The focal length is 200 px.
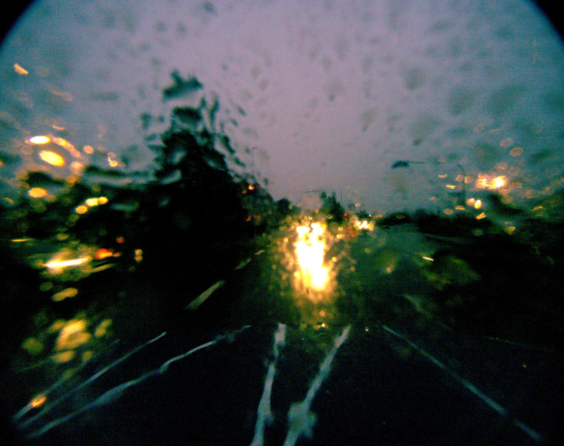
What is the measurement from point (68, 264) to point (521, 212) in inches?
2603

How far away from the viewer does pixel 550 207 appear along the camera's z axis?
106 ft

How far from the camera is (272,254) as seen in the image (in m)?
10.4

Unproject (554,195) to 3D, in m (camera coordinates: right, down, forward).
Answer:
(48.95, -5.45, 35.78)

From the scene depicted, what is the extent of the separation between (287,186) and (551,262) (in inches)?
1018

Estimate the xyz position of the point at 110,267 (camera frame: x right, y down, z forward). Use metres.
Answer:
(-4.80, 1.16, 5.51)

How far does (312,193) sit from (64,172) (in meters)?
36.2

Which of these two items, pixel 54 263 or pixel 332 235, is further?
pixel 332 235

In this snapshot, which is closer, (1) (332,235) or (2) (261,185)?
(1) (332,235)

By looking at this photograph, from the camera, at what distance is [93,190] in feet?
105

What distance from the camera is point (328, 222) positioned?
133 ft

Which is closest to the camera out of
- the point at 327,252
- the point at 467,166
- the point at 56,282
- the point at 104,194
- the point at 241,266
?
the point at 56,282

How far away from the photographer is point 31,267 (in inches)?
173

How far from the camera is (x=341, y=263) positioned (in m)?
7.69

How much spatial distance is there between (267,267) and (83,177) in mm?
42173

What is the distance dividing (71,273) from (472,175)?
2144 centimetres

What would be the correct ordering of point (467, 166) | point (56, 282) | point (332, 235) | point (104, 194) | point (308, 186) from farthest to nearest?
point (104, 194)
point (308, 186)
point (332, 235)
point (467, 166)
point (56, 282)

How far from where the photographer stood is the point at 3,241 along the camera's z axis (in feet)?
68.7

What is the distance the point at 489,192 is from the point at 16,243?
4284 centimetres

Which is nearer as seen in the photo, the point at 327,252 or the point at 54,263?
the point at 54,263

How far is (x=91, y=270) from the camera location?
513cm

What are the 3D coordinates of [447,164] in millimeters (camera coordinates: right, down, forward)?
(12393, -4576, 14918)

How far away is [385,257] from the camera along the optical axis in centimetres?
853
